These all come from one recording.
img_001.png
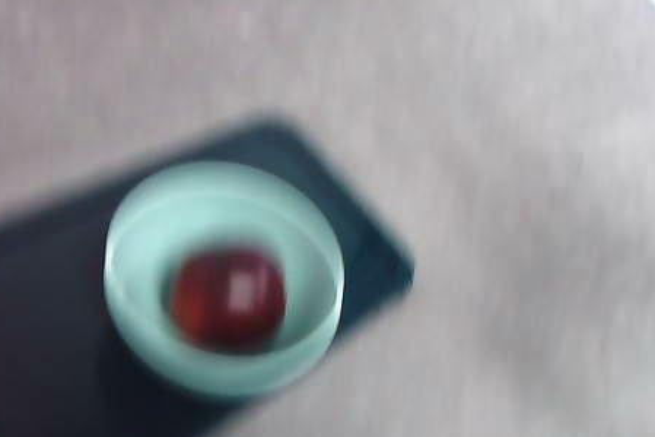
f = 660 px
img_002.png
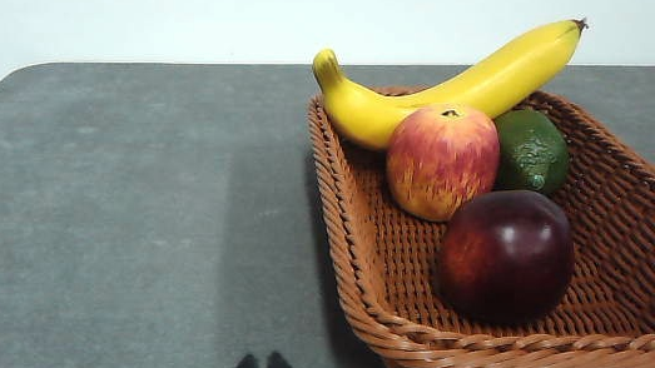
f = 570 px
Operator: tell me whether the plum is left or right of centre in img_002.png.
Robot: right
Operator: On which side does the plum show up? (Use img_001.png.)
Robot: left
